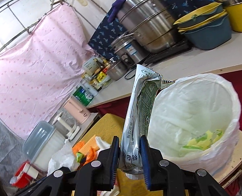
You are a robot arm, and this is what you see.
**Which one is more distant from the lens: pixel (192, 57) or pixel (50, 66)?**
Pixel (50, 66).

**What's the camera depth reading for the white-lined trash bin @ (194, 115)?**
About 37.1 centimetres.

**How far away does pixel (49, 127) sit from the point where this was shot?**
About 91.1 centimetres.

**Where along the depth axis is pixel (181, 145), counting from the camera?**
About 34.3 centimetres.

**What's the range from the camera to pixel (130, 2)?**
About 43.4 centimetres.

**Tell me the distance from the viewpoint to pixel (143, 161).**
About 8.2 centimetres.

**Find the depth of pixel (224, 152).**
About 15.0 centimetres.

